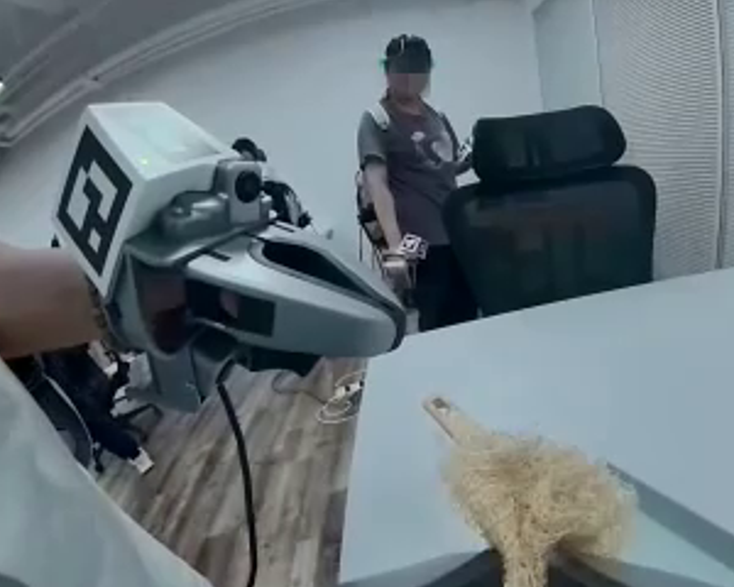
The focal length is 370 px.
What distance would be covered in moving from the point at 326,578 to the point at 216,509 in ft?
2.341

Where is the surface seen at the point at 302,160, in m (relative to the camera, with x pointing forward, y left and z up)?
(3.437, 0.592, 1.140)

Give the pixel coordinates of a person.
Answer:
[412, 165]

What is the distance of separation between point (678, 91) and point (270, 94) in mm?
3101

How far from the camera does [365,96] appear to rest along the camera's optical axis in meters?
3.246

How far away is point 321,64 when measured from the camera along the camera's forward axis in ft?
10.617

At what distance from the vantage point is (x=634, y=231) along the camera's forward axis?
2.277 ft

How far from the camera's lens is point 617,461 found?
268 millimetres

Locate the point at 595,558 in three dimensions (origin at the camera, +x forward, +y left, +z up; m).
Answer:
(0.070, -0.056, -0.072)

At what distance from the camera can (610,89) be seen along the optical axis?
183.5 cm

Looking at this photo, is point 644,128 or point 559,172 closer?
point 559,172

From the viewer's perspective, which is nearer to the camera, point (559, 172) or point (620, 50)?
point (559, 172)

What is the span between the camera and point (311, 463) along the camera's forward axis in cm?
159.9

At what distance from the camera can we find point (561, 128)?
718 mm

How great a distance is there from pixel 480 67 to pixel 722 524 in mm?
3644

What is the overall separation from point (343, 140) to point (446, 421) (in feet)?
10.994

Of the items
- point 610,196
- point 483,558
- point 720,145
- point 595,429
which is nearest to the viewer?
point 483,558

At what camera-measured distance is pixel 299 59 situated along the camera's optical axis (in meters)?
3.247
